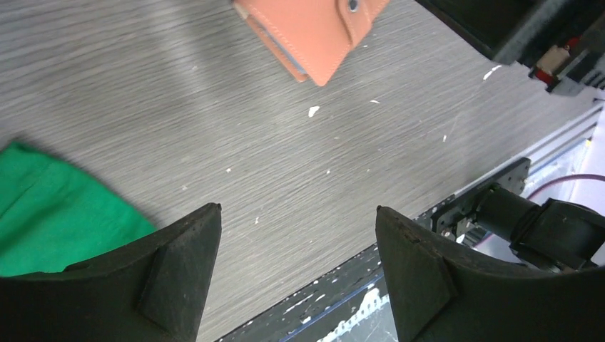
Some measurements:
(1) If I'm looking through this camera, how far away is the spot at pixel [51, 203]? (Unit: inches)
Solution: around 7.2 inches
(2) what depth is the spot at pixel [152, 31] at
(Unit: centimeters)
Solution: around 17.7 centimeters
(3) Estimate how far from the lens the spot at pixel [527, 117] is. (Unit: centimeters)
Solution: around 42.6 centimeters
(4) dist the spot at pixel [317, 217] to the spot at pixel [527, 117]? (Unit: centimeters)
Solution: around 34.5 centimeters
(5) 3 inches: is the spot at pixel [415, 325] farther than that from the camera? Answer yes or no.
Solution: yes
